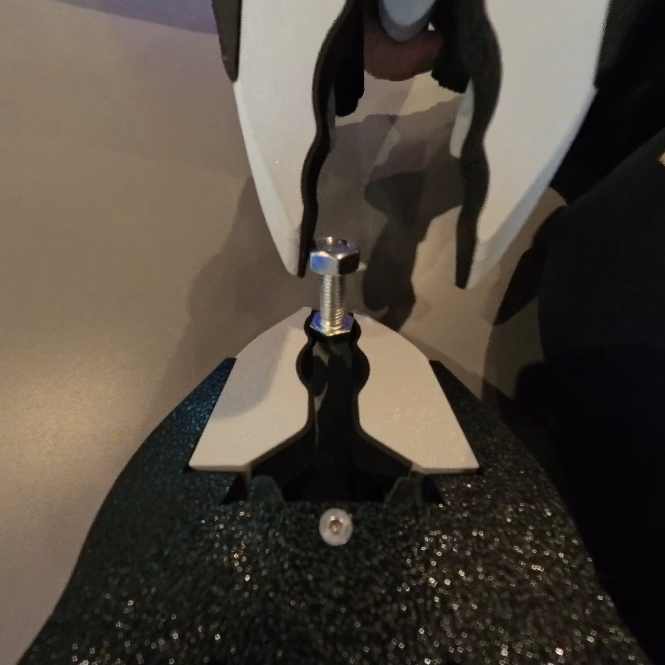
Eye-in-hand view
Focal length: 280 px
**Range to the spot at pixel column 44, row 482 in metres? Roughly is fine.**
0.12 m

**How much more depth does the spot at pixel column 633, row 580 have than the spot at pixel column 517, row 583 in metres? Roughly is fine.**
0.05 m

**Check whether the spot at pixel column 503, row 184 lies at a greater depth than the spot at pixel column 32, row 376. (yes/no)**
no

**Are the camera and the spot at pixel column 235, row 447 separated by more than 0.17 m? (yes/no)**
no

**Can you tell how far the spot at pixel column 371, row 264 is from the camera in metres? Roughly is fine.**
0.16 m

